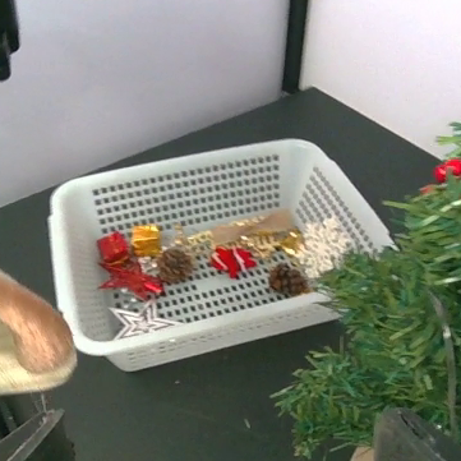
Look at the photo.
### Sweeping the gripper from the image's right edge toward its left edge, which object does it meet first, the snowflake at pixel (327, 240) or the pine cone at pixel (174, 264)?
The snowflake

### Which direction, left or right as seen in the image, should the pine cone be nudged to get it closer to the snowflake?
Right

